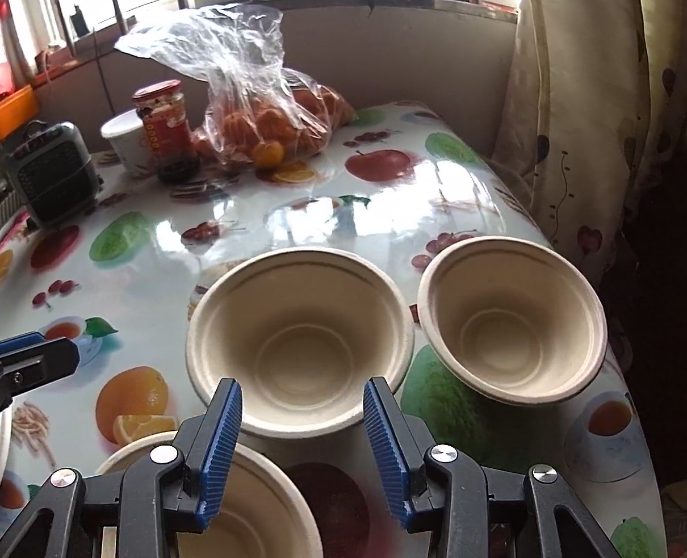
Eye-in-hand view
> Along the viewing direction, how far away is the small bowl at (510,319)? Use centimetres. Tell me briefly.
The camera is separated from the small bowl at (510,319) by 24.6 centimetres.
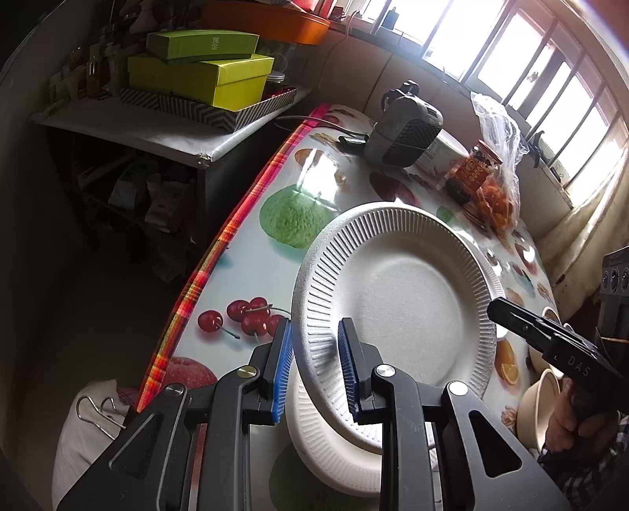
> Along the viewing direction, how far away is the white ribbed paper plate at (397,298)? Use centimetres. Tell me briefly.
The camera is separated from the white ribbed paper plate at (397,298) by 15.6 centimetres.
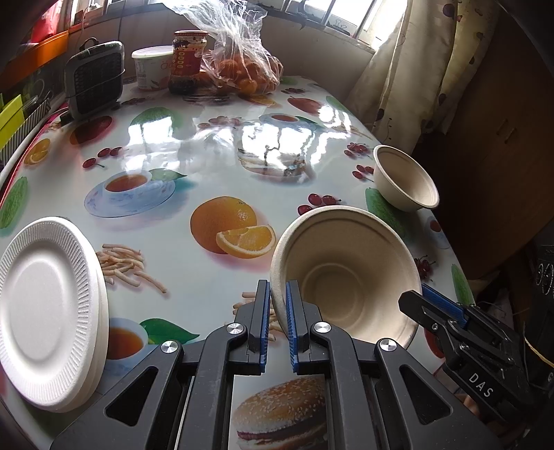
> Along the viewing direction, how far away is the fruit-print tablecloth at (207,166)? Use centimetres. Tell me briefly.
The camera is separated from the fruit-print tablecloth at (207,166) by 23.3 centimetres.
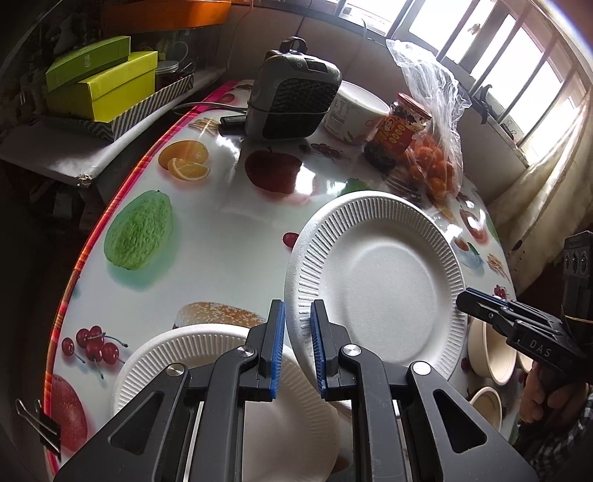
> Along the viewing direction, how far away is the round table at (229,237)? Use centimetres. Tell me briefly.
The camera is separated from the round table at (229,237) by 21.3 centimetres.
